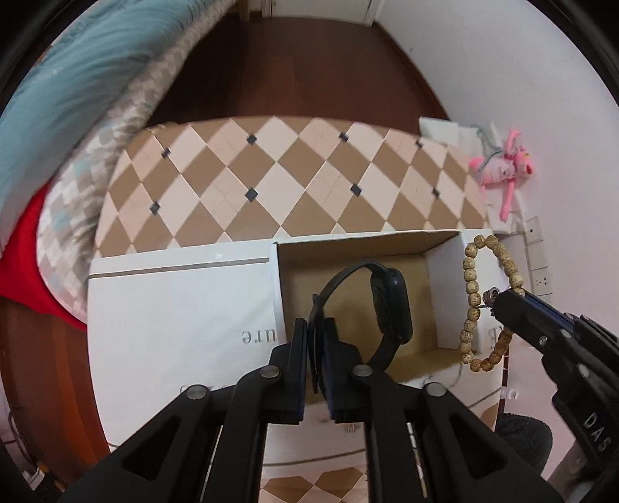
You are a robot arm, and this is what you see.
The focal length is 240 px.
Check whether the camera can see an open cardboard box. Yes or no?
Yes

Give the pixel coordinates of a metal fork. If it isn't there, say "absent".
absent

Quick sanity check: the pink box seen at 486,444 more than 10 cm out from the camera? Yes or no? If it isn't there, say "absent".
absent

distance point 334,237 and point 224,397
The 3D distance between point 334,237 and point 224,397 comes to 13.7 cm.

